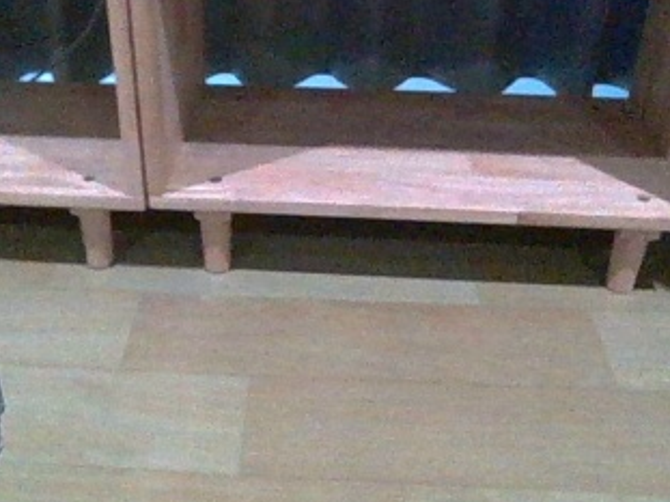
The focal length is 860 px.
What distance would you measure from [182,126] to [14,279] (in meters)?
0.268

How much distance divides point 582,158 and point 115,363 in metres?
0.571

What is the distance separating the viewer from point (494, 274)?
101.5 centimetres

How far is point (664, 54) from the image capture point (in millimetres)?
985

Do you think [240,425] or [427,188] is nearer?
[240,425]

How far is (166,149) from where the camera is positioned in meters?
0.934

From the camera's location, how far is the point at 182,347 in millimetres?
898

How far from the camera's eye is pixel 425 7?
43.03 inches

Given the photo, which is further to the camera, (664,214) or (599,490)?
(664,214)

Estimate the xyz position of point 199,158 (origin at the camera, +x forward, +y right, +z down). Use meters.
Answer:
(0.987, -0.158, -0.108)

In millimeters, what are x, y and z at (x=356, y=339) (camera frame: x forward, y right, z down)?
(920, 21, 92)

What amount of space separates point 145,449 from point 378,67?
0.599 metres

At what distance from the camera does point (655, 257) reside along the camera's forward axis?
1046 mm

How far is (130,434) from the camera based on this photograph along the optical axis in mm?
806

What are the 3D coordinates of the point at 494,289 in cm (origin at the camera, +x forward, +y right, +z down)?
(99.3, 17.9, 4.3)

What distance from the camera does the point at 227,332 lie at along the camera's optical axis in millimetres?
918

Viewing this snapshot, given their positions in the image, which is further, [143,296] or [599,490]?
[143,296]

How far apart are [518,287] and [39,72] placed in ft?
2.246

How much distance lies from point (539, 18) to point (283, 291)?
48.3cm

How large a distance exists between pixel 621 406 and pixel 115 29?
61.2cm

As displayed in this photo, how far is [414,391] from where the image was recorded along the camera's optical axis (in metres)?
0.865
